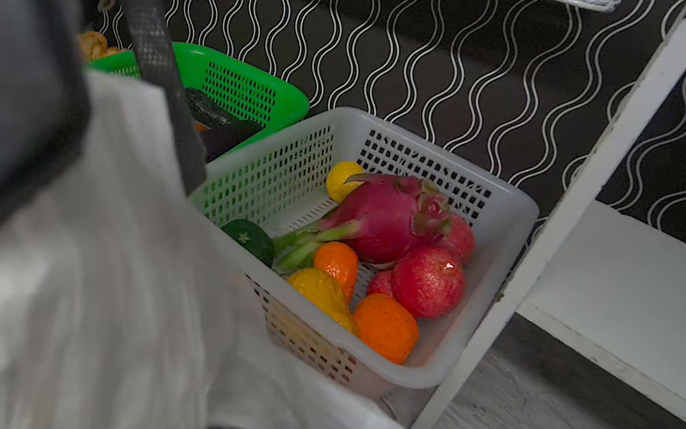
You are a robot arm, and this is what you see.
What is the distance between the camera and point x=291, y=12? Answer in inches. It's about 25.0 inches away.
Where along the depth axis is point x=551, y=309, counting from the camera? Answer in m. 0.328 meters, roughly.
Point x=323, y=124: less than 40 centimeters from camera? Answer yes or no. no
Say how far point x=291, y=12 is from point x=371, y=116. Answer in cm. They're about 17.9 centimeters apart.
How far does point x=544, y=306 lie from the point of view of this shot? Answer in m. Approximately 0.328 meters.
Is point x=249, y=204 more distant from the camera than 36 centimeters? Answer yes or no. yes
